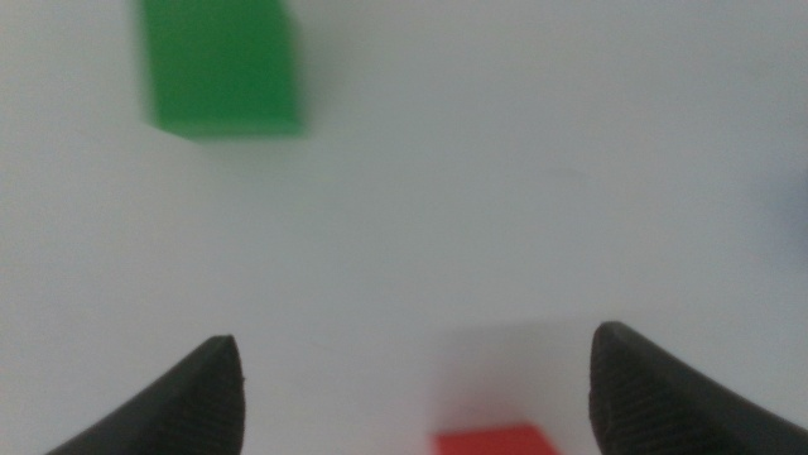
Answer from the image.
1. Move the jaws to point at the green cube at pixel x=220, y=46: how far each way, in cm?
7 centimeters left, 6 centimeters up
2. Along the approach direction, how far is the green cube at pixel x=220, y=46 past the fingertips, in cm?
12 centimeters
